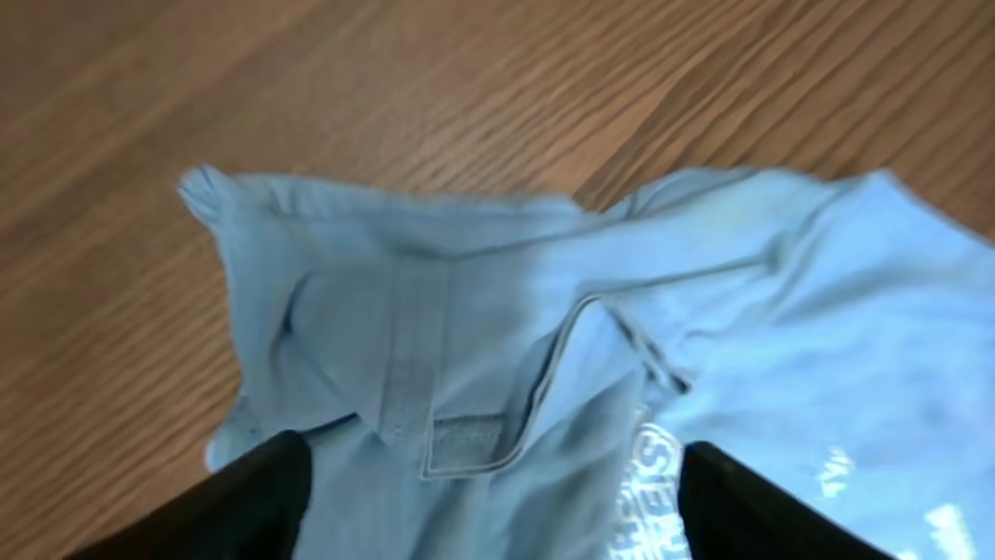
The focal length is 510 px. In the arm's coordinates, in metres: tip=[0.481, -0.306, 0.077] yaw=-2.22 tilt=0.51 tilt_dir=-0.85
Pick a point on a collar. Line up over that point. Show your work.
Collar: pixel (467, 374)
Spot straight below the gripper: (472, 394)
Offset right in the picture ≈ -0.001 m
Offset up in the picture ≈ 0.007 m
Picture right, in the arm's axes = (cos(yaw), sin(yaw)) = (cos(-2.22), sin(-2.22)) = (-0.605, -0.797)
Picture up, in the arm's axes = (-sin(yaw), cos(yaw)) = (0.797, -0.605)
Move = offset right × picture right + offset up × picture up = -0.001 × (-0.605, -0.797) + 0.007 × (0.797, -0.605) = (0.006, -0.003) m
New position = tip + move = (0.481, -0.306) + (0.006, -0.003) = (0.487, -0.309) m
Distance to move = √(0.006² + (-0.003)²) = 0.007 m
Lined up to begin with (within 0.02 m)? 0.007 < 0.02, so yes
